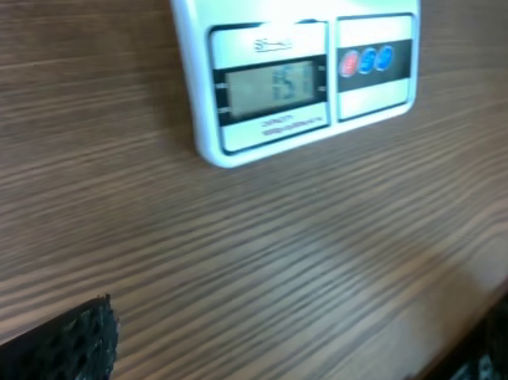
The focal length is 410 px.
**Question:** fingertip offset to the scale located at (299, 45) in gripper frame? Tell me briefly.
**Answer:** About 0.6cm to the left, 4.6cm up and 12.9cm forward.

